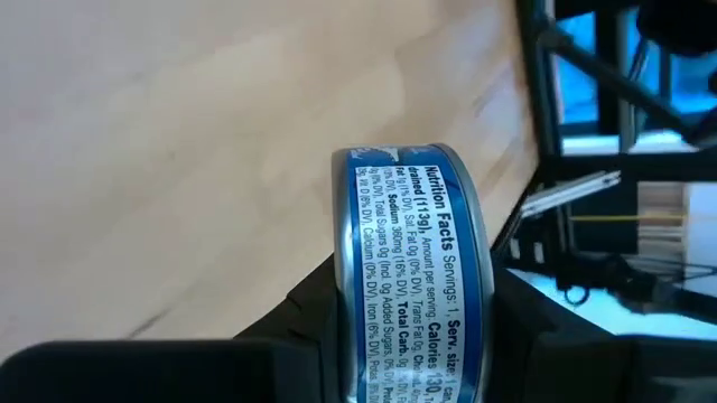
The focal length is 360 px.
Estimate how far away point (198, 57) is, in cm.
18.7
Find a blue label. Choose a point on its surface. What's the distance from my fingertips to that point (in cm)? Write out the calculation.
Where the fingertips would meet: at (395, 269), depth: about 11.0 cm
Blue label: at (415, 269), depth: about 7.6 cm
Forward = object depth - fingertip depth = 7.6 - 11.0 = -3.4 cm
Right of the fingertips: about 0.1 cm
Down from the fingertips: about -0.6 cm
Straight-line distance = sqrt(forward^2 + right^2 + down^2) = sqrt((-3.4)^2 + 0.1^2 + (-0.6)^2) = 3.5 cm
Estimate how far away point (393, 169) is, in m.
0.089
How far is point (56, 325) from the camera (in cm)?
15.1
